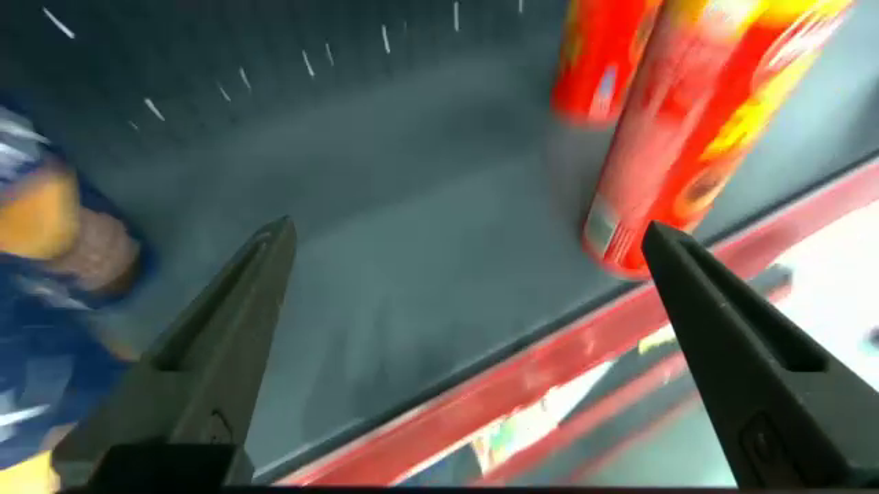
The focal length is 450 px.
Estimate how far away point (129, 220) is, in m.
0.335
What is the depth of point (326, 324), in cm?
27.7
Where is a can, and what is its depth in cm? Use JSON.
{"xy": [734, 48], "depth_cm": 17.5}
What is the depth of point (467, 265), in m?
0.299
